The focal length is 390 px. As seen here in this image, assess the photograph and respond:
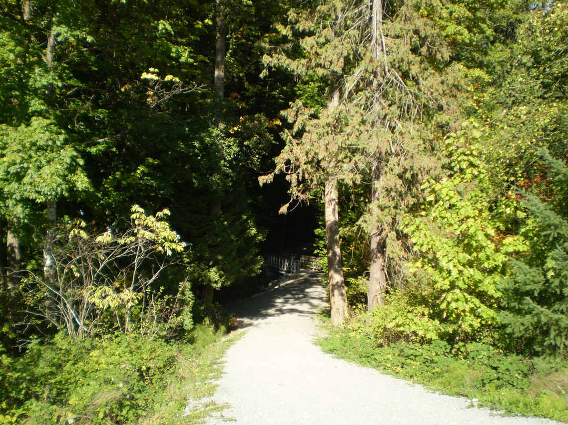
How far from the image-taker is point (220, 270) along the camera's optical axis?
43.3 feet

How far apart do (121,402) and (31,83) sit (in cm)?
648

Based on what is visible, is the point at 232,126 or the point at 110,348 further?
the point at 232,126

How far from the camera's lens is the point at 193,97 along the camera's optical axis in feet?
47.6

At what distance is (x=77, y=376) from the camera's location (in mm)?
5527

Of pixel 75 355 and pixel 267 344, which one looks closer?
pixel 75 355

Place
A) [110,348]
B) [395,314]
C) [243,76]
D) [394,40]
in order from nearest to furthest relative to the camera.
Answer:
[110,348] < [395,314] < [394,40] < [243,76]

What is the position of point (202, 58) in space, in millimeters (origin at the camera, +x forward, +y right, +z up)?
(14711, -3088, 5828)

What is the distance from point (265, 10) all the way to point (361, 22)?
7.73m

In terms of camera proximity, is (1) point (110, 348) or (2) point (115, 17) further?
(2) point (115, 17)

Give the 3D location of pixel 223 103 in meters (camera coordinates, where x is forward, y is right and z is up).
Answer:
(13.41, -2.07, 3.76)

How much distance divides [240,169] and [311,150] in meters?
4.04

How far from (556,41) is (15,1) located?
46.8 ft

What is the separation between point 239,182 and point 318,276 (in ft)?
32.4

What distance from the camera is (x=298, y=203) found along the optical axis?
12.2 m

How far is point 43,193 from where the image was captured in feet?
24.8

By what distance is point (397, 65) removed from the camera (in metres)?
10.3

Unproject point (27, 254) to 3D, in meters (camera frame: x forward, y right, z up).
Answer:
(11.24, -7.40, -1.21)

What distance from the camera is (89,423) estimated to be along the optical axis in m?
4.92

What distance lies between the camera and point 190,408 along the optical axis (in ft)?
20.2

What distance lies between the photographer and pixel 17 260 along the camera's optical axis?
10.5m

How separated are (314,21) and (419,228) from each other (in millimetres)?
7753

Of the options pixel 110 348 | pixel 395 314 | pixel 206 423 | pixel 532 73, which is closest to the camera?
pixel 206 423
